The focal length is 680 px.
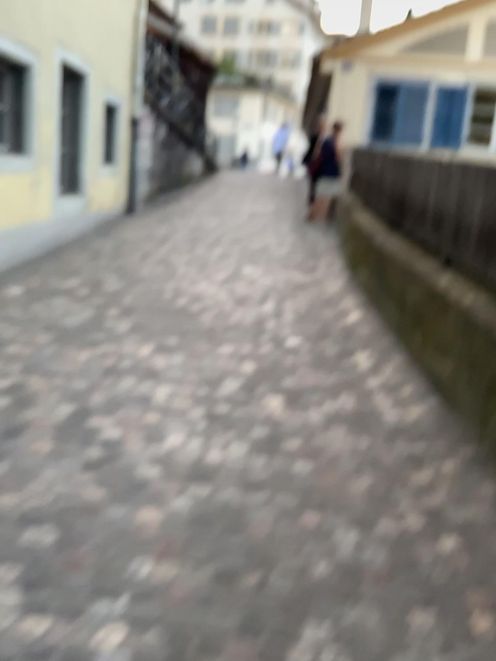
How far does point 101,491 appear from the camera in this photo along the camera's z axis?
2603mm

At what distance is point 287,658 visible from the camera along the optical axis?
188 cm

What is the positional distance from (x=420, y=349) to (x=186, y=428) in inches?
66.8

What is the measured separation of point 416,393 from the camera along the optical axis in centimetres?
386

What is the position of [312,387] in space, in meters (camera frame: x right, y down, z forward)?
(0.37, 0.33, 3.94)

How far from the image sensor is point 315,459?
120 inches

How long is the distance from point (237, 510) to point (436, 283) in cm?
192

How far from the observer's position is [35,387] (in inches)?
138

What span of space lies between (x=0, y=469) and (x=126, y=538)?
681 mm

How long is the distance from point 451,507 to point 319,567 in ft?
2.29

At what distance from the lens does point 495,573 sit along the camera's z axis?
230 centimetres

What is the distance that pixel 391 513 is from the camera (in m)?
2.66

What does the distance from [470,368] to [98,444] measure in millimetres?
1790

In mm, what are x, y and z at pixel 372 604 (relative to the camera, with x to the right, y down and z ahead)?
(388, 854, 2139)

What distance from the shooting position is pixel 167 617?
198 centimetres

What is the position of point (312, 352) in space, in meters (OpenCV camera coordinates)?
(0.43, 0.15, 4.57)

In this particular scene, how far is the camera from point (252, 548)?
2.36 m
